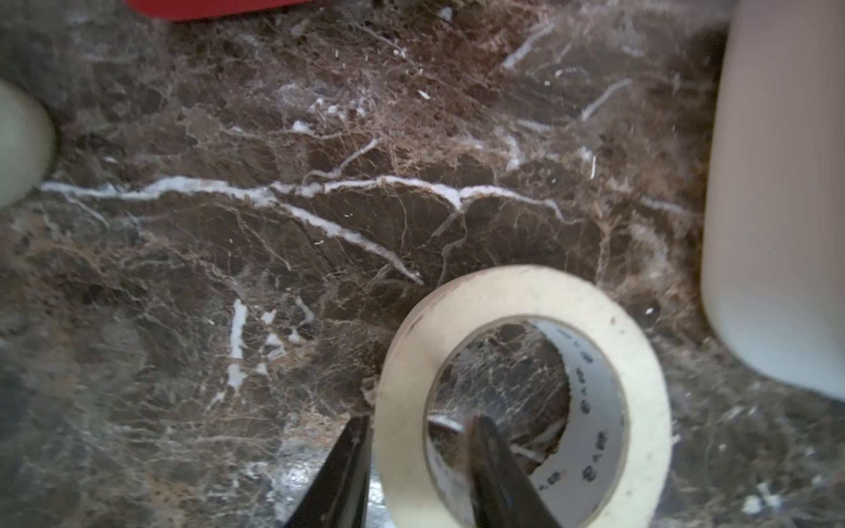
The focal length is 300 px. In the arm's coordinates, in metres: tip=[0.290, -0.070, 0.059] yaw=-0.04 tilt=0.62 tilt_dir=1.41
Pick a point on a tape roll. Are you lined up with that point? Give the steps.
Tape roll: pixel (600, 479)
Spot straight below the gripper: (416, 416)
Gap right in the picture ≈ 0.073 m
Gap up in the picture ≈ -0.026 m
Picture right, in the arm's axes = (cos(yaw), sin(yaw)) = (cos(-0.04), sin(-0.04)) = (0.999, -0.040)
Picture up, in the arm's axes = (-sin(yaw), cos(yaw)) = (0.040, 0.999)
Move = gap right * picture right + gap up * picture up = 0.073 * (0.999, -0.040) + (-0.026) * (0.040, 0.999) = (0.072, -0.029) m
Target = tip + move = (0.290, -0.070) + (0.072, -0.029) = (0.362, -0.099) m
Length of the move = sqrt(0.072^2 + (-0.029)^2) = 0.078 m
Lined up (within 0.02 m)? 0.078 >= 0.02, so no
